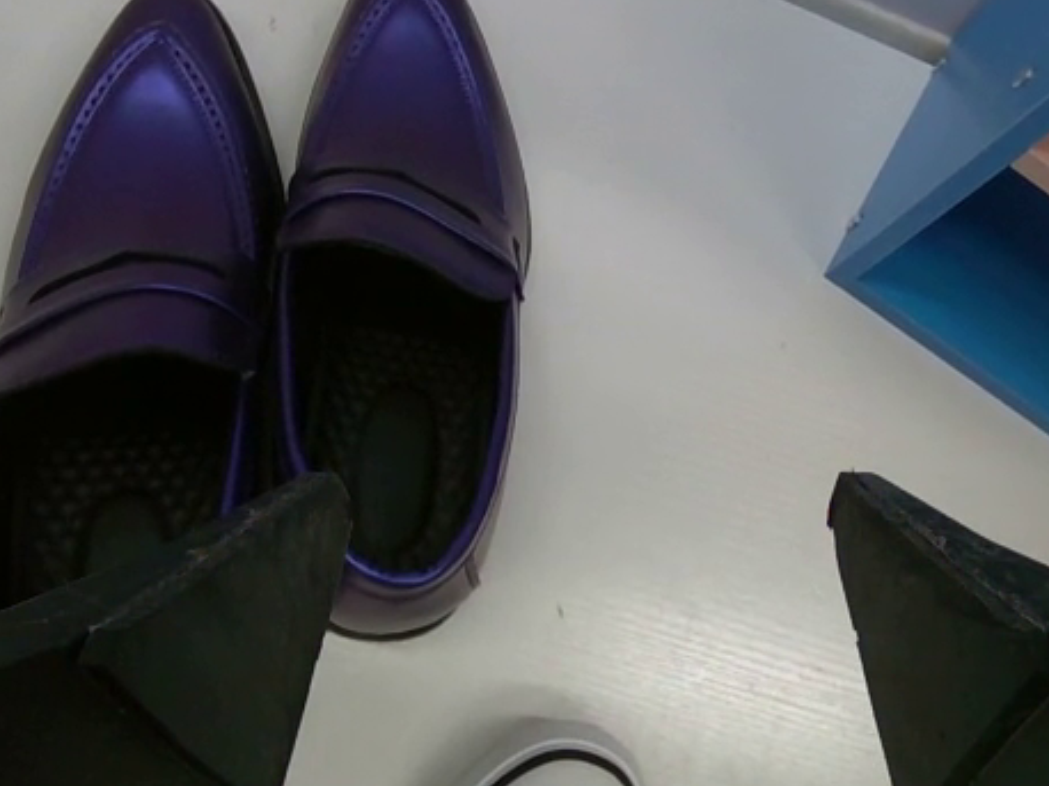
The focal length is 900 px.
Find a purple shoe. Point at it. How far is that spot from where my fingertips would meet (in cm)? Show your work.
Where the fingertips would meet: pixel (586, 490), depth ≈ 14.9 cm
Purple shoe: pixel (404, 237), depth ≈ 30.7 cm
Ahead = object depth − fingertip depth = 30.7 − 14.9 = 15.8 cm
Right of the fingertips ≈ -6.9 cm
Down from the fingertips ≈ -7.0 cm
Straight-line distance = √(ahead² + right² + down²) = √(15.8² + (-6.9)² + (-7.0)²) = 18.6 cm
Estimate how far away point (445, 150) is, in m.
0.352
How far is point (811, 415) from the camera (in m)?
0.438
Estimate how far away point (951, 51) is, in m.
0.508
